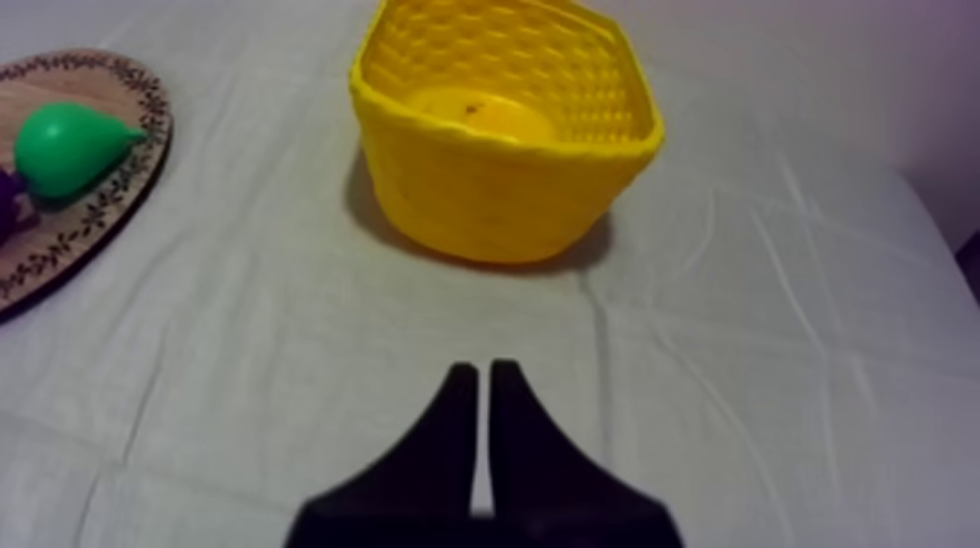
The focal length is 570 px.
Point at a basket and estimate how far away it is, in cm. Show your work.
Pixel: (496, 197)
Edge pixels: (360, 132), (664, 132)
Size in the image = 664 - 360 = 304 px
Actual size: about 16.6 cm
Depth = focal length * actual size / size in the image = 570 * 16.6 / 304 = 31.1 cm
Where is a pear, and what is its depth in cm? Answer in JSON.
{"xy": [64, 147], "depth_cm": 26.1}
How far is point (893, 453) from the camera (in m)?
0.334
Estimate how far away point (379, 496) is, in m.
0.073
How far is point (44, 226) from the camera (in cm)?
26.6
